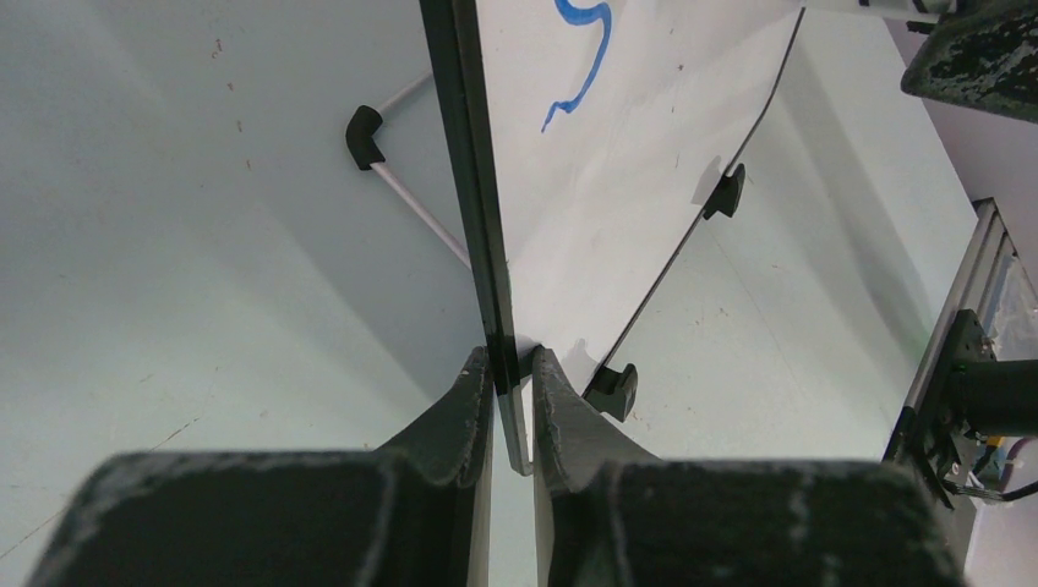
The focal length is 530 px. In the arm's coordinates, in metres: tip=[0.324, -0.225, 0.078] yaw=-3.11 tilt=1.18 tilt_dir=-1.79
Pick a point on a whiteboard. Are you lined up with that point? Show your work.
Whiteboard: at (632, 82)
Where the gripper would land if lowered vertically: (421, 380)
Gap right in the picture: about 0.008 m
Gap up in the picture: about 0.066 m
Picture right, in the arm's axes = (cos(yaw), sin(yaw)) = (cos(-3.11), sin(-3.11)) = (-1.000, -0.032)
Picture up, in the arm's axes = (-sin(yaw), cos(yaw)) = (0.032, -1.000)
Move = gap right * picture right + gap up * picture up = 0.008 * (-1.000, -0.032) + 0.066 * (0.032, -1.000) = (-0.006, -0.066) m
New position = tip + move = (0.324, -0.225) + (-0.006, -0.066) = (0.318, -0.291) m
Distance to move = sqrt((-0.006)^2 + (-0.066)^2) = 0.066 m
Lined up (within 0.02 m)? 0.066 >= 0.02, so no
